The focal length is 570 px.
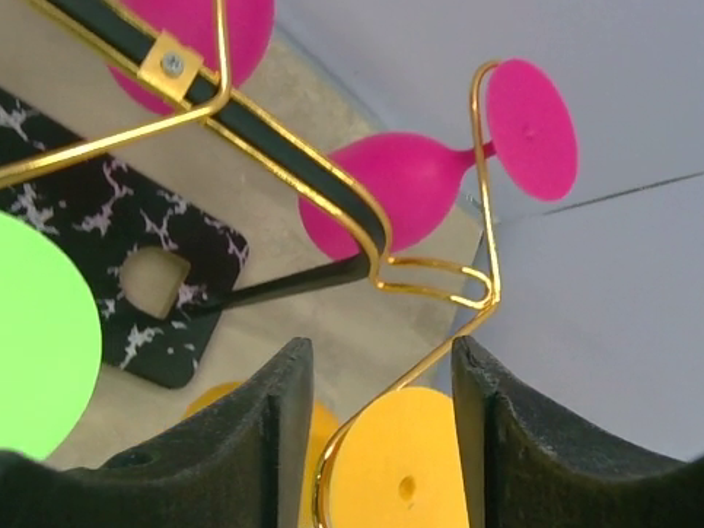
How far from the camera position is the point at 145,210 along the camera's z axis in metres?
0.447

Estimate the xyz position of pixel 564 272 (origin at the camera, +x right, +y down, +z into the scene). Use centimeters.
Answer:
(23.4, 0.9, 61.7)

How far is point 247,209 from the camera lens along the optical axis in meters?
0.520

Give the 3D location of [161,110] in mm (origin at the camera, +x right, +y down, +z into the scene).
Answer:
(-114, -92, 351)

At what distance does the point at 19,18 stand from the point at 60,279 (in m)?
0.369

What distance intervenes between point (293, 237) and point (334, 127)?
129 mm

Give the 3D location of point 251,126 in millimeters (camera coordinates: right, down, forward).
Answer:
(-36, -50, 211)

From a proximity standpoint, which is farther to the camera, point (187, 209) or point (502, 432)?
point (187, 209)

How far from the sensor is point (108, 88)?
1.523ft

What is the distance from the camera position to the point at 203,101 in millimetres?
202

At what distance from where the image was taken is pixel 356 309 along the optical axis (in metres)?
0.573

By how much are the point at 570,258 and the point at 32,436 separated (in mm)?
575

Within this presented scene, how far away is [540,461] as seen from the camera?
0.068 metres

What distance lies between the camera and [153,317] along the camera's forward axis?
43.9 centimetres

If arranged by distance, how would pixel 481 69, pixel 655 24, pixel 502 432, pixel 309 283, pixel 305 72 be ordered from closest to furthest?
pixel 502 432 < pixel 481 69 < pixel 309 283 < pixel 655 24 < pixel 305 72

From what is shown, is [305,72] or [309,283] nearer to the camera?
[309,283]

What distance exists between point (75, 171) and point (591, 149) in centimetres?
47.8

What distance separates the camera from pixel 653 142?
54.4 centimetres

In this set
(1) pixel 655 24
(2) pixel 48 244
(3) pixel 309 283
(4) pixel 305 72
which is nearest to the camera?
(2) pixel 48 244

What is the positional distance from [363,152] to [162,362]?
0.728 ft

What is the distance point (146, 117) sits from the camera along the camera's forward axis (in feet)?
1.567

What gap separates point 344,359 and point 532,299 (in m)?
0.227

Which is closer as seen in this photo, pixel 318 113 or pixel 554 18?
pixel 554 18
